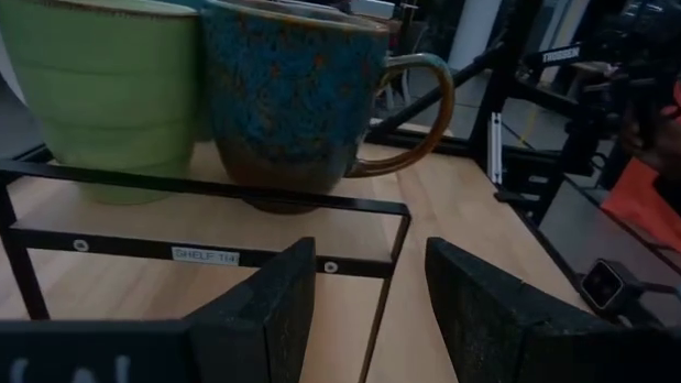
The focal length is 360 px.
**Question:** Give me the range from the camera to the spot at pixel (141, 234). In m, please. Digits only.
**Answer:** 0.184

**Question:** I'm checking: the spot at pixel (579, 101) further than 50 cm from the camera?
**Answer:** yes

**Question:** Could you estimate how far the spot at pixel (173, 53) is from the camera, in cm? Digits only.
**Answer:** 17.3

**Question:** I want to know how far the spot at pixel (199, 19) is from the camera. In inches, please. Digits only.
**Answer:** 7.1

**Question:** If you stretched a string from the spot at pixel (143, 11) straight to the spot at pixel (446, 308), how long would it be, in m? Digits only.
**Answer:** 0.171

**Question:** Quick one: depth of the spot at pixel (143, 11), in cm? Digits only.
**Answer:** 15.7

